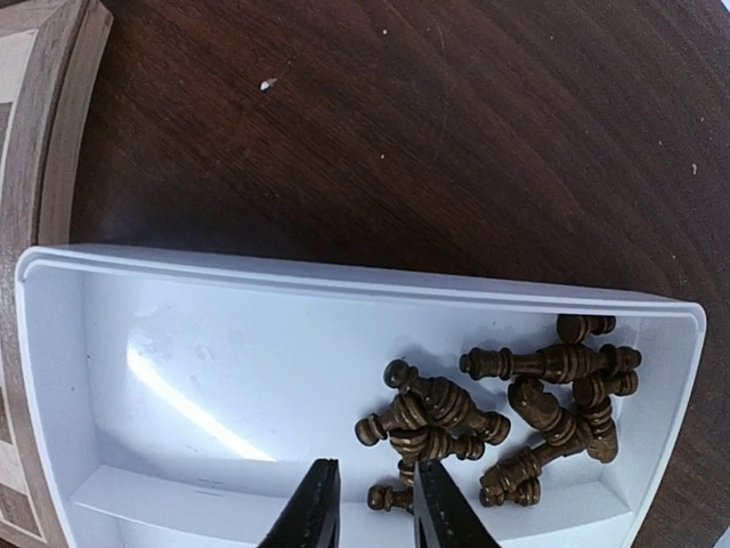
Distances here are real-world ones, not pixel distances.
(1) Between the point at x=500, y=258 and the point at x=706, y=338, how far is it? Answer in a sentence.
Solution: The real-world distance between the point at x=706, y=338 and the point at x=500, y=258 is approximately 16.0 cm.
(2) How distant is the point at x=535, y=212 from the point at x=495, y=260? Answer in a sentence.
Solution: The straight-line distance between the point at x=495, y=260 and the point at x=535, y=212 is 2.8 cm.
(3) Please tell me the depth of the point at x=366, y=348 as seen from the camera. Answer in a sentence.
Solution: The z-distance from the camera to the point at x=366, y=348 is 14.5 cm.
(4) Depth to the point at x=495, y=260, please. Answer in a sentence.
Solution: In camera coordinates, the point at x=495, y=260 has a depth of 15.2 cm.
(5) Need depth of the point at x=497, y=144 from the camera. Answer in a sentence.
Solution: The distance from the camera to the point at x=497, y=144 is 14.8 cm.
(6) What's the spatial distance between the point at x=366, y=348 and the point at x=240, y=42? Answer in a sentence.
Solution: distance from the point at x=366, y=348 to the point at x=240, y=42 is roughly 13.3 cm
(7) What's the camera's distance to the point at x=706, y=338? Answer in a sentence.
Solution: The distance between the camera and the point at x=706, y=338 comes out to 17.2 cm.
(8) Tell me the distance between the camera and the point at x=240, y=42. Answer in a sentence.
Solution: The range from the camera to the point at x=240, y=42 is 13.3 cm.
